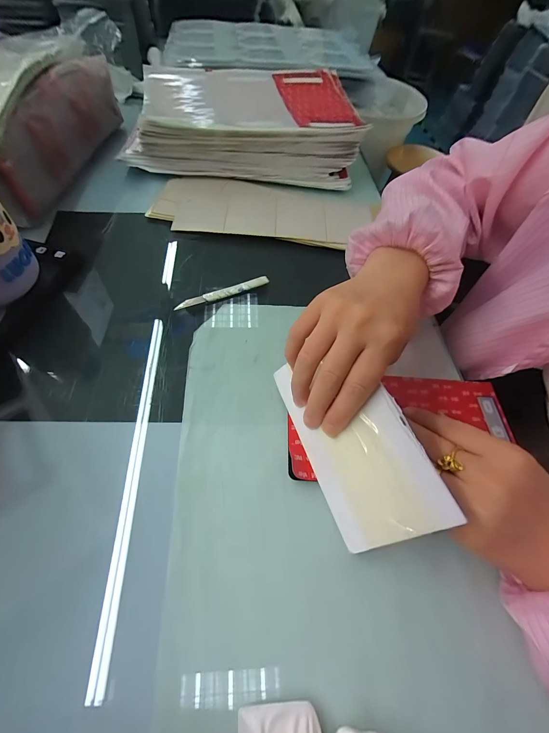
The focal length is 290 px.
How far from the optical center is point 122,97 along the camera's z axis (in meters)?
0.538

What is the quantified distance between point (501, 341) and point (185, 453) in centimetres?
29.1

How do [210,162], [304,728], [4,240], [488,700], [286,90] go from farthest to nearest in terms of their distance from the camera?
1. [286,90]
2. [210,162]
3. [4,240]
4. [488,700]
5. [304,728]

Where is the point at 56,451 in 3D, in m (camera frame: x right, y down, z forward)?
(-0.254, 0.099, 0.320)

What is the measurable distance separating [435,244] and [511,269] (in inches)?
5.15

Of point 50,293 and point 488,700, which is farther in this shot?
point 50,293

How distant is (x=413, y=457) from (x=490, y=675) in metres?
0.149

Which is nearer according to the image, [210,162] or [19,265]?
[19,265]

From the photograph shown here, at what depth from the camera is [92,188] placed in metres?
0.424

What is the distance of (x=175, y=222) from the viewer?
0.374 metres

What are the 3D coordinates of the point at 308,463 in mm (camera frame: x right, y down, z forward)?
(26, 78, 235)

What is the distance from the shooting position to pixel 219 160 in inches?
16.21

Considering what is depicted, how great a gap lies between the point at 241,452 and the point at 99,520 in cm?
20.9

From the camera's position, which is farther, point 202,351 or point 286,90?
point 286,90

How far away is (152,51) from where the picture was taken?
22.65 inches

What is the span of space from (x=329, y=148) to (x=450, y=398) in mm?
378

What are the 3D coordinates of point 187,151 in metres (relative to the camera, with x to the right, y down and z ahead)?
(-0.123, -0.298, 0.397)

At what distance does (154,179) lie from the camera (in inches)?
16.72

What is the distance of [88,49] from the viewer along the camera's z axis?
40.5cm

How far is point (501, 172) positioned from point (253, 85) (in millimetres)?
437

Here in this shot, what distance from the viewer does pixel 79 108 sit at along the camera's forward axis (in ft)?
1.269

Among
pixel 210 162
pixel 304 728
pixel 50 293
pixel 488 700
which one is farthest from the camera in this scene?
pixel 210 162

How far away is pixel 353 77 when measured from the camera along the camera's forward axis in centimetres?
59.9
